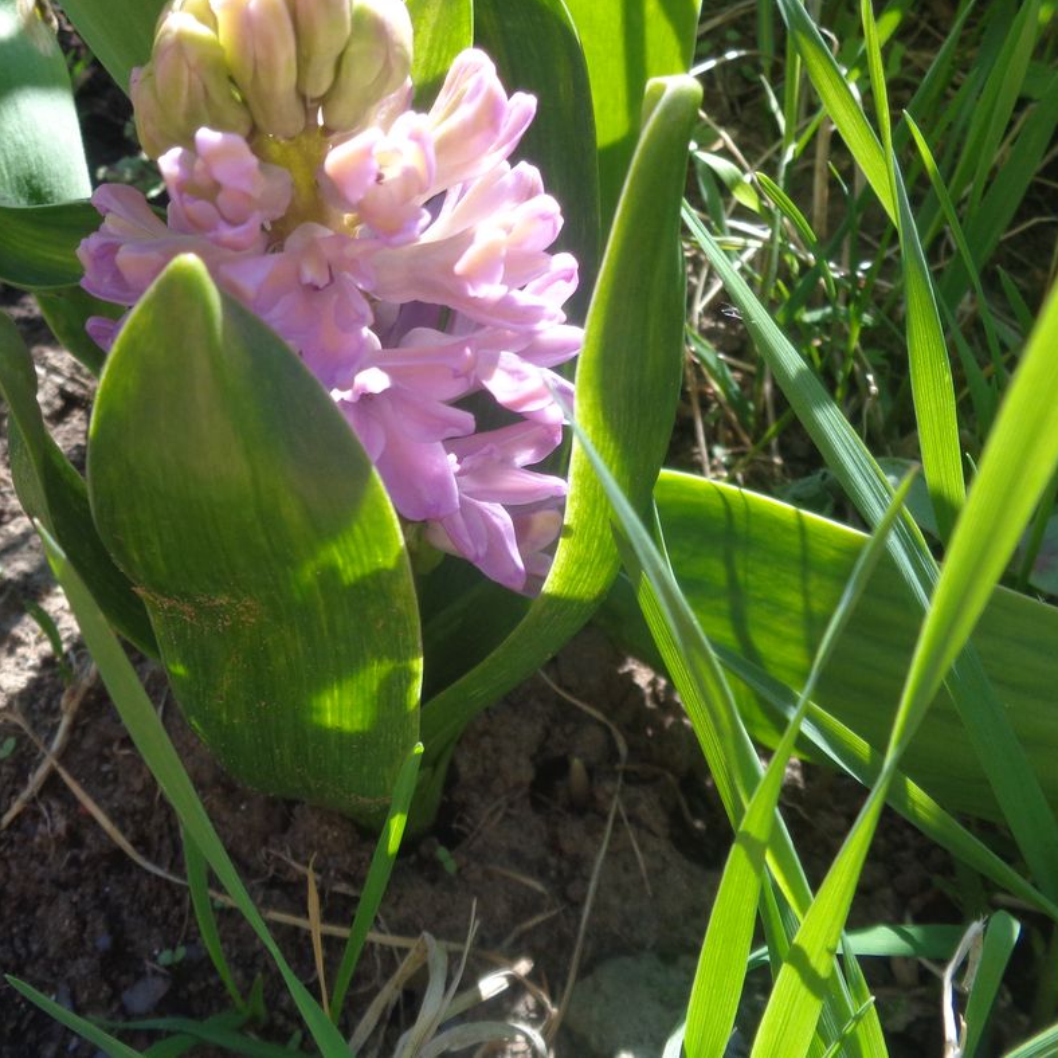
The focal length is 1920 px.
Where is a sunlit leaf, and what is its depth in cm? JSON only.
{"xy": [257, 549], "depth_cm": 27.1}
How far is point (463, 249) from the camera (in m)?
0.29
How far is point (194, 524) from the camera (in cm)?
26.9
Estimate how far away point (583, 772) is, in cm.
37.1
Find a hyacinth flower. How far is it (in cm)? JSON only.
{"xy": [322, 353], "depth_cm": 28.7}
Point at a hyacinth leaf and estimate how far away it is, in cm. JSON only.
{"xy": [603, 412], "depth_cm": 26.5}
